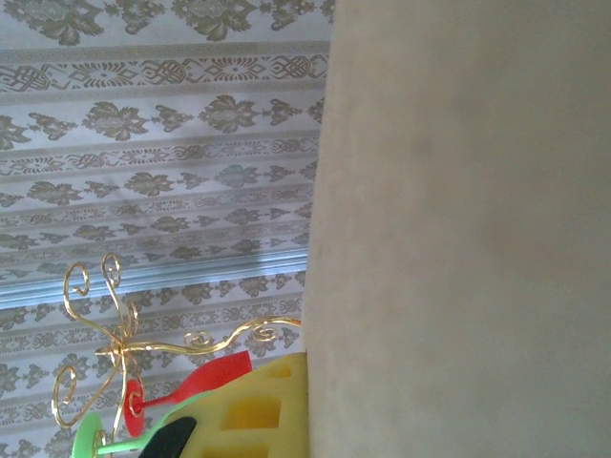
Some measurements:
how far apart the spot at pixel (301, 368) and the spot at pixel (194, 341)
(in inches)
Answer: Close to 16.5 inches.
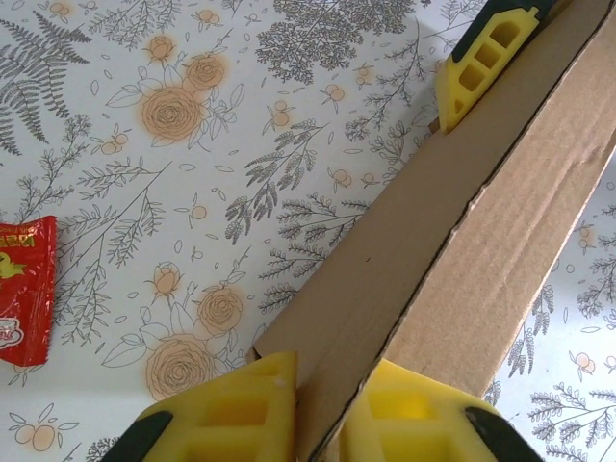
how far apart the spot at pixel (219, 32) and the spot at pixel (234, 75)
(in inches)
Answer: Close to 1.6 inches.
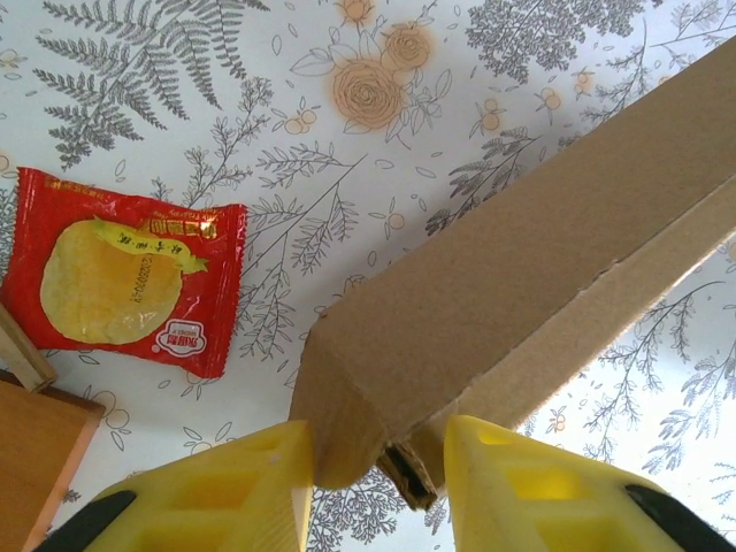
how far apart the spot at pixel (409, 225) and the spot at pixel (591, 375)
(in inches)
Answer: Close to 5.5 inches.
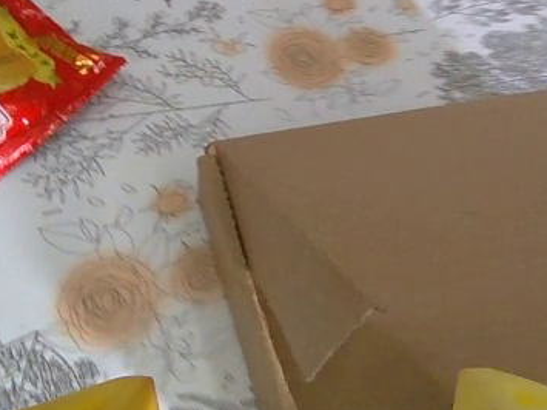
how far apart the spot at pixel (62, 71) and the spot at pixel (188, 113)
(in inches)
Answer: Close to 2.5 inches.
